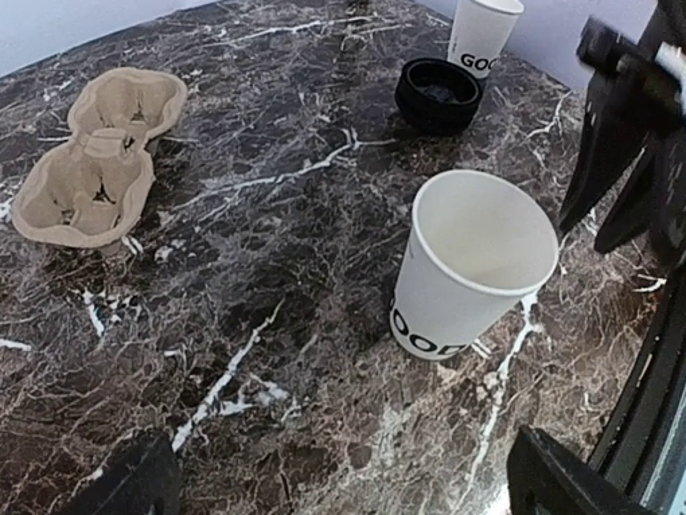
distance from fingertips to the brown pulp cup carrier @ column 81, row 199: 13.3 inches
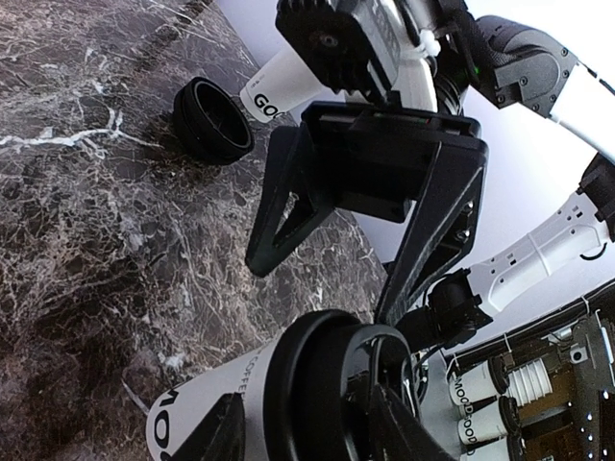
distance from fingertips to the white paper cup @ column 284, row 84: 15.1 inches
